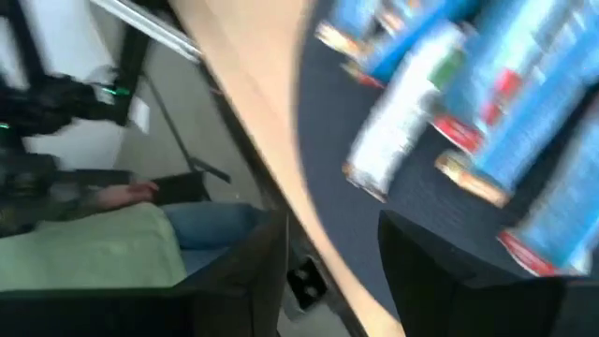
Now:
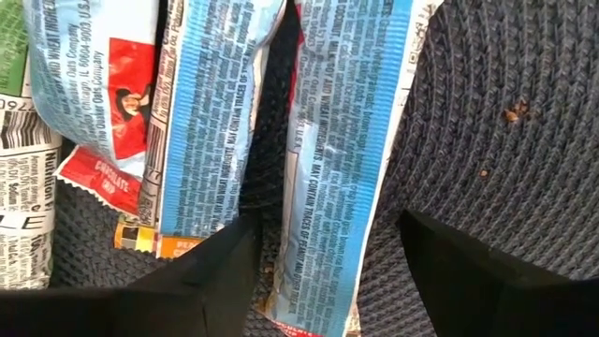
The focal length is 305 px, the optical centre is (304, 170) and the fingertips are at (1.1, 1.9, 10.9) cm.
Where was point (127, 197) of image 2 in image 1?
[467, 142]
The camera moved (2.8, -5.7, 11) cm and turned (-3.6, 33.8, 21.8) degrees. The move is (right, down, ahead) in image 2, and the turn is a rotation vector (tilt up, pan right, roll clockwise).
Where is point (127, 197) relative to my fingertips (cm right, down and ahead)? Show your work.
In image 1: (467, 142)
Lens distortion: small
With the camera's turn undone = (467, 142) rotated by (3.6, -33.8, -21.8) degrees = (255, 106)
Disparity in x = 255 - 127 = 128 px
Pixels from centre = 255 - 304 = -49 px
Depth = (focal length × move right - pixels from centre × move ahead) / disparity = (305 × 2.8 - (-49) × 11) / 128 = (854 - (-539)) / 128 = 1393 / 128 = 10.9 cm
Right of the camera = (x - centre x) × depth / focal length = (127 - 304) × 10.9 / 305 = -6.3 cm
Down from the camera = (y - centre y) × depth / focal length = (197 - 170) × 10.9 / 305 = 1.0 cm
From the fingertips = (right, down, depth) - fingertips = (-6.3, 1.0, 10.9) - (1.1, 1.9, 10.9) = (-7.4, -0.9, 0.0) cm
Between the fingers? no
